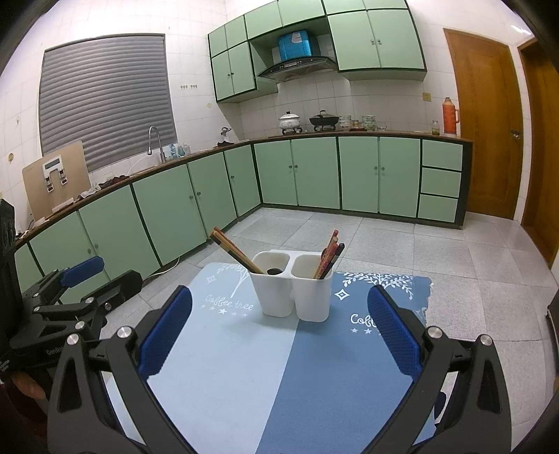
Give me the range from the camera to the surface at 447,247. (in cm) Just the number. 127.0
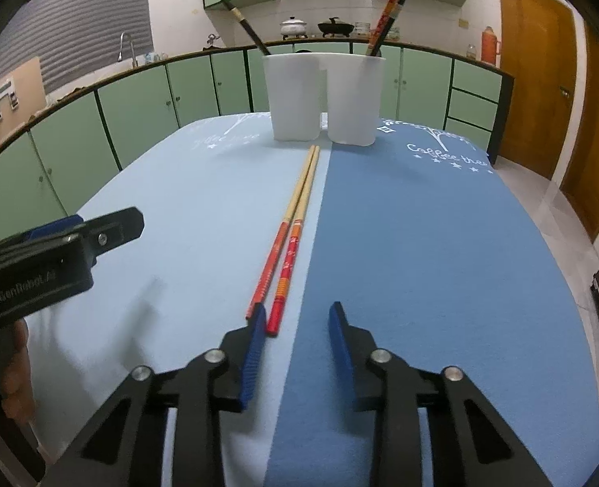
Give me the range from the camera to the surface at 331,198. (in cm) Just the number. 21.0
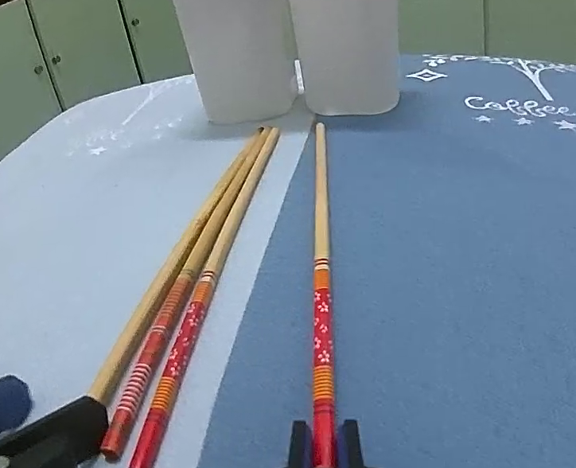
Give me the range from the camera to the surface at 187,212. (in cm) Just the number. 25.2
